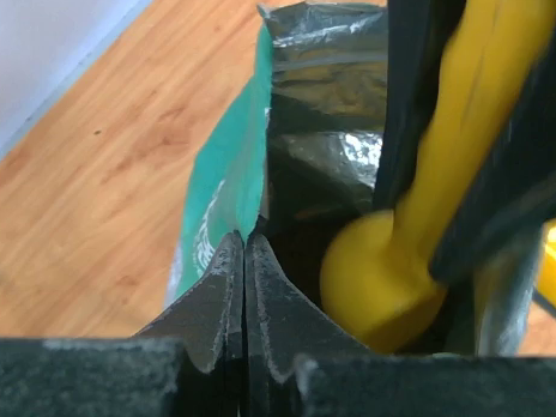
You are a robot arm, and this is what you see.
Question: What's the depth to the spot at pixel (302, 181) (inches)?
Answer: about 8.9 inches

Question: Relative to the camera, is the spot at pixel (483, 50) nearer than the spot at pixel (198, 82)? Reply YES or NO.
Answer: YES

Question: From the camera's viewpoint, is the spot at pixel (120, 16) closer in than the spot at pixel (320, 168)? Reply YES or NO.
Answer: NO

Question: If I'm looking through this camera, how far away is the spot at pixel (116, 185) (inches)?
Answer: about 22.8 inches

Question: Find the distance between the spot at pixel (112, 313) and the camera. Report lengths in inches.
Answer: about 21.6 inches

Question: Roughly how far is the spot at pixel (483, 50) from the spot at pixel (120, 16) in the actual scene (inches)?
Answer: about 24.0 inches

